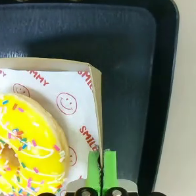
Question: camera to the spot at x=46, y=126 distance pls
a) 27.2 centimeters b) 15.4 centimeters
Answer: b

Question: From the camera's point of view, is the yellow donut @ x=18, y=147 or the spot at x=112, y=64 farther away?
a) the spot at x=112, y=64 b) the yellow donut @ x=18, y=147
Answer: a

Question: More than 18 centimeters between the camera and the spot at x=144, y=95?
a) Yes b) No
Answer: a

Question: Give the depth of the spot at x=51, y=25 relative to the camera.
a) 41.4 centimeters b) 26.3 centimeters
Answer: b

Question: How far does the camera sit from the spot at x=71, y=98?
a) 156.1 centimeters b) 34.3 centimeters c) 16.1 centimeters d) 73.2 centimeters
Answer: c

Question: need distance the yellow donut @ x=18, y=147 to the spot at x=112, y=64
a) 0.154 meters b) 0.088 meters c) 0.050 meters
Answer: a

